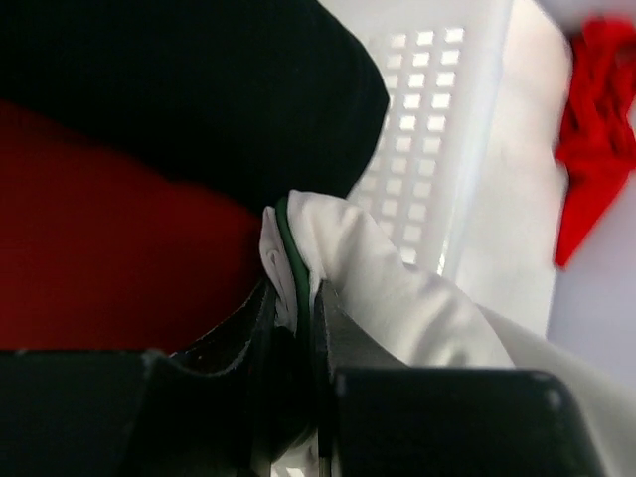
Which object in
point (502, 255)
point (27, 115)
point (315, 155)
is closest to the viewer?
point (27, 115)

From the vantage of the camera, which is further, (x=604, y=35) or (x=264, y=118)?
(x=604, y=35)

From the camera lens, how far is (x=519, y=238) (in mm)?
479

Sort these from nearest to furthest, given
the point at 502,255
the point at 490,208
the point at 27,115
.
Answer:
the point at 27,115 < the point at 490,208 < the point at 502,255

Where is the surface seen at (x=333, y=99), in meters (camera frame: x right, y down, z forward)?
(0.007, -0.061, 0.167)

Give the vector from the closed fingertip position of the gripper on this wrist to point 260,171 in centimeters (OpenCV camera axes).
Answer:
(-1.7, -4.6, 0.8)

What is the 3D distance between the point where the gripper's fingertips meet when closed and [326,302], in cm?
3.7

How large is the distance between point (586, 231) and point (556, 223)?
0.203ft

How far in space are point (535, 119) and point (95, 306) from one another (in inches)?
19.69

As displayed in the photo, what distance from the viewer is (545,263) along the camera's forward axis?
21.82 inches

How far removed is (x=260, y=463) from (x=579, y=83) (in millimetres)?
613

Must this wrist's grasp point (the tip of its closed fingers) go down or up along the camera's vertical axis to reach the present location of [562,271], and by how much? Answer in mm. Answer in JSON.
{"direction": "down", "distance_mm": 34}

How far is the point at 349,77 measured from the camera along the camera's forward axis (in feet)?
0.559

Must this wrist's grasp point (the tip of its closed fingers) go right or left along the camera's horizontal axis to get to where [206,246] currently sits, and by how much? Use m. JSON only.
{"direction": "left", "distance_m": 0.038}

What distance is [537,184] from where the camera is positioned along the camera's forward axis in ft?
1.619

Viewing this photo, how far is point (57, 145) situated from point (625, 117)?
2.213 ft

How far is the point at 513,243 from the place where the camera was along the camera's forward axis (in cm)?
47.0

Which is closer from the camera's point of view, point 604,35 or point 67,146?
point 67,146

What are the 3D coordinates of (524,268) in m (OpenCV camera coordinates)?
(0.272, 0.036, 0.506)

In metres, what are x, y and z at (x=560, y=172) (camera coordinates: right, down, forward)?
(0.347, -0.098, 0.547)

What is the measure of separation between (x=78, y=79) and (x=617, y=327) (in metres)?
0.745

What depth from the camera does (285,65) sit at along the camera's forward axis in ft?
0.487

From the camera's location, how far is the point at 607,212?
1.985 feet

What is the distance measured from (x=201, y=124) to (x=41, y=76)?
0.161 ft

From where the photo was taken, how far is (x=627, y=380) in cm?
58.8

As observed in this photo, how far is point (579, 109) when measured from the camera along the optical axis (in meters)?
0.497
